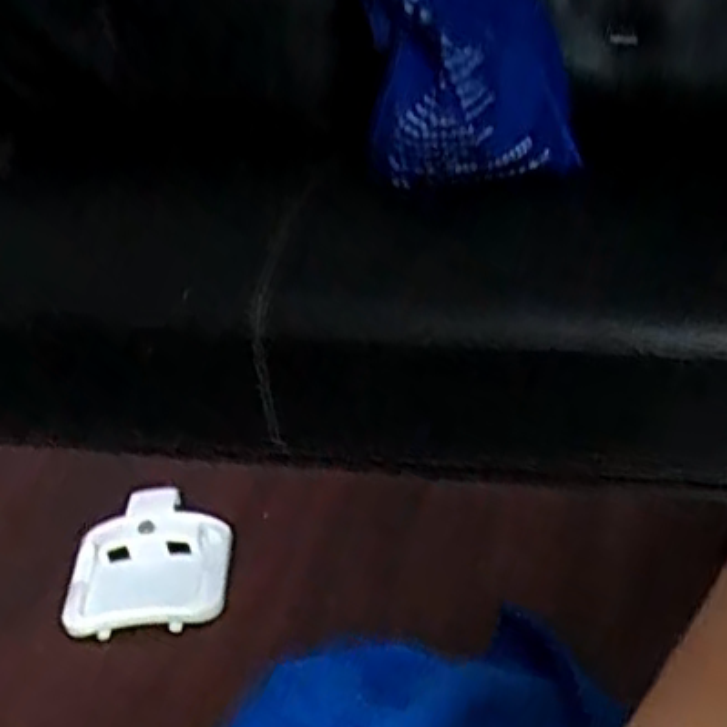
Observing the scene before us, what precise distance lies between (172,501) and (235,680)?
106mm

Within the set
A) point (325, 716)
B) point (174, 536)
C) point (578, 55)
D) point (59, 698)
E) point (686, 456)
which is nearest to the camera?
point (325, 716)

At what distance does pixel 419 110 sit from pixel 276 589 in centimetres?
106.4

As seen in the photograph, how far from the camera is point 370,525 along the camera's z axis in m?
0.50

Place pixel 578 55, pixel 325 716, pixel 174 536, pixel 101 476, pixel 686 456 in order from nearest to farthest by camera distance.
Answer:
1. pixel 325 716
2. pixel 174 536
3. pixel 101 476
4. pixel 686 456
5. pixel 578 55

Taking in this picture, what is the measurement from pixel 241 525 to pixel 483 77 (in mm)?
1034

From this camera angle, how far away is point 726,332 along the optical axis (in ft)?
4.12

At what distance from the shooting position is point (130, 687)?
45.4cm

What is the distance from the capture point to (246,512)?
0.53 metres

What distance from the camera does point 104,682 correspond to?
0.46 m

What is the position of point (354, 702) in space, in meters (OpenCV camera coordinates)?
(-0.003, 0.114, 0.355)

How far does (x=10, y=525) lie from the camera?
53.8 cm

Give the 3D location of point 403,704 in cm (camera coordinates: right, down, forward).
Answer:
(1.4, 11.7, 36.2)

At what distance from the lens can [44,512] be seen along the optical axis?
54.3 centimetres

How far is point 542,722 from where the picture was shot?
0.38 metres

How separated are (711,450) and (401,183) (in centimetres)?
56.7

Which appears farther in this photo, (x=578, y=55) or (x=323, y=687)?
(x=578, y=55)

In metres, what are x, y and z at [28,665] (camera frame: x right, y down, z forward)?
(-0.145, 0.131, 0.470)

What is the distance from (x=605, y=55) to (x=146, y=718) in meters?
1.31

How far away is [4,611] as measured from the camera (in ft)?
1.63

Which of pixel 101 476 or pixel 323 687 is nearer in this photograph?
pixel 323 687

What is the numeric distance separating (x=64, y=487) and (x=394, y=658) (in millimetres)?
237

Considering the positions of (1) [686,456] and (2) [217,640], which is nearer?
(2) [217,640]
